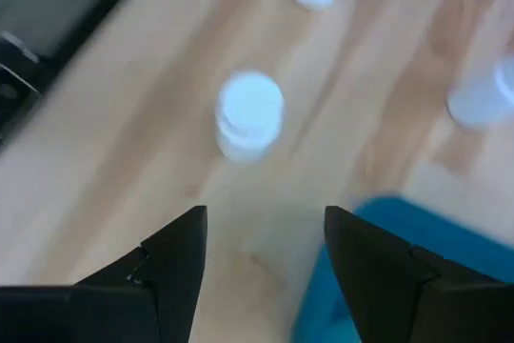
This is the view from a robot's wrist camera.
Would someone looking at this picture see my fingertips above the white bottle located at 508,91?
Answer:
no
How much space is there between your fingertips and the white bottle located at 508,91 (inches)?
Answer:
about 8.4 in
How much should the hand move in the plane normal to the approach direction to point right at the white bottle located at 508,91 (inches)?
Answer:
right by 6.8 in; up by 1.3 in
